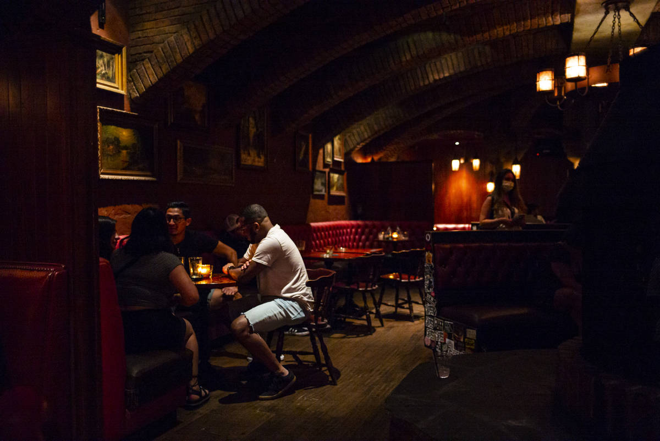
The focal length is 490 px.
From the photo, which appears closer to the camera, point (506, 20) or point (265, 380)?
point (265, 380)

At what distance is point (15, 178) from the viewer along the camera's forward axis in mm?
2307

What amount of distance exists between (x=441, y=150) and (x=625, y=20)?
863 centimetres

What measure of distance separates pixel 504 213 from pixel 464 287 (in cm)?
114

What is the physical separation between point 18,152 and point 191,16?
307cm

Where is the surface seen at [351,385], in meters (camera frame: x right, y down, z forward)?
(0.16, 1.26, 3.76)

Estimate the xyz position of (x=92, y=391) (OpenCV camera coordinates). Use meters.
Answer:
(-1.09, 0.79, 2.27)

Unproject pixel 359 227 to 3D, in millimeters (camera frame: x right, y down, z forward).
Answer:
(606, 150, 9977)

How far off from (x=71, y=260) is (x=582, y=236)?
7.51ft

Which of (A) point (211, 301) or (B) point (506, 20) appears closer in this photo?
(A) point (211, 301)

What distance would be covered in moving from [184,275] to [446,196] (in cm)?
1205

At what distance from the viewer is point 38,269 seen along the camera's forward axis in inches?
84.8

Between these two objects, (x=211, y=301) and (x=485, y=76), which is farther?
(x=485, y=76)

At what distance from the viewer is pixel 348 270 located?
20.7ft

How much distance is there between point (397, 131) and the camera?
11.3m

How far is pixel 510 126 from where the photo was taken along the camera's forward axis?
11844 millimetres

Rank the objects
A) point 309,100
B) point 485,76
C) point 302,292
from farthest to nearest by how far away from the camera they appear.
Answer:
point 485,76
point 309,100
point 302,292

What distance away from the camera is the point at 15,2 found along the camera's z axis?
215 centimetres

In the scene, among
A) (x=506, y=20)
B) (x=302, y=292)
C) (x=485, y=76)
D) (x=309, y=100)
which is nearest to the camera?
(x=302, y=292)

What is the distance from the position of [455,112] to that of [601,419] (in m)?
11.0

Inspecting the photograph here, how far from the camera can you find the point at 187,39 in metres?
4.86

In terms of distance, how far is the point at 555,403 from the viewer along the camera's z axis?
2.20m

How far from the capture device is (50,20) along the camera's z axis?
2.12 metres
